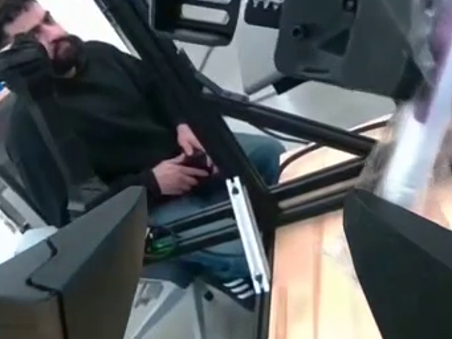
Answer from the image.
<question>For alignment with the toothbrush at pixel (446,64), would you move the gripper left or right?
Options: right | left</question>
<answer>right</answer>
